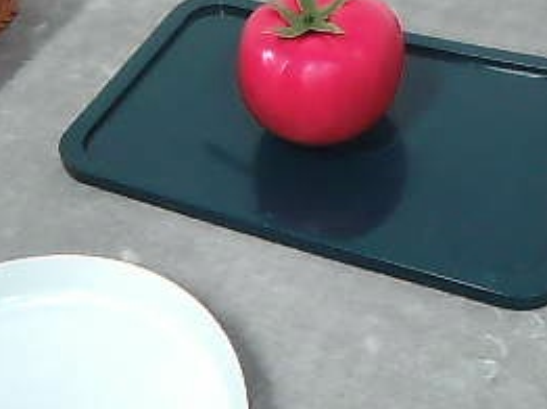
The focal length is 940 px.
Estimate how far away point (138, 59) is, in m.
0.534
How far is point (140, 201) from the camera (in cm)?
46.7
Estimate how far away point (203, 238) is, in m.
0.447
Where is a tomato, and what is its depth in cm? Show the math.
Position in the image: (318, 51)
Endpoints: (238, 51), (399, 77)
Apparent size = √((399 - 238)² + (77 - 51)²) = 163 px
Actual size ≈ 7.7 cm
Depth = focal length × actual size / apparent size = 940 × 7.7 / 163 = 44.4 cm
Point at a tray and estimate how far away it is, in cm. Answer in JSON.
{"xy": [472, 193], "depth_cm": 44.4}
